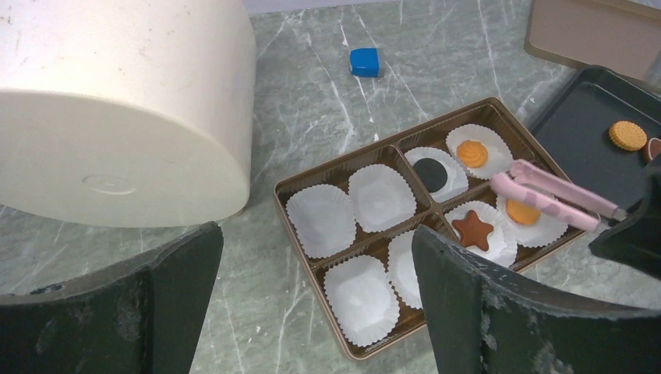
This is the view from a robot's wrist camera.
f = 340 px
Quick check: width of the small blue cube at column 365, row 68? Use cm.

It measures about 4.4 cm.

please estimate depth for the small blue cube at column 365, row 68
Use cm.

About 50.0 cm from the camera.

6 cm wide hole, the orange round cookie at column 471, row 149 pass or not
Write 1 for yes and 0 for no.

1

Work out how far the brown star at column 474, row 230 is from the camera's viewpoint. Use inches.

Approximately 15.9 in.

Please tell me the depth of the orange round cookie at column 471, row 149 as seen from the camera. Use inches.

It's about 17.7 in away.

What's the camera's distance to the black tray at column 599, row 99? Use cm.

Depth: 52.3 cm.

